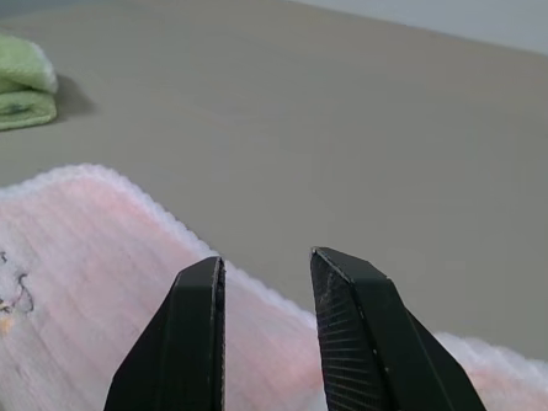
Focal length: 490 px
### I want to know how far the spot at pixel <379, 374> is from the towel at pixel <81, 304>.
19.0 cm.

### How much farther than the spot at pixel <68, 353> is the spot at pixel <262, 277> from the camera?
5.6 cm.

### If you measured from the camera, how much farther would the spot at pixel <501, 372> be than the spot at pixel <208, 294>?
13.6 cm.

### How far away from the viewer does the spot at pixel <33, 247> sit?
25.4 cm.

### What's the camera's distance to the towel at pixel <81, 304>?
22.0 cm.

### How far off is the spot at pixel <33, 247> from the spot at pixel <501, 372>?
23.8 cm.

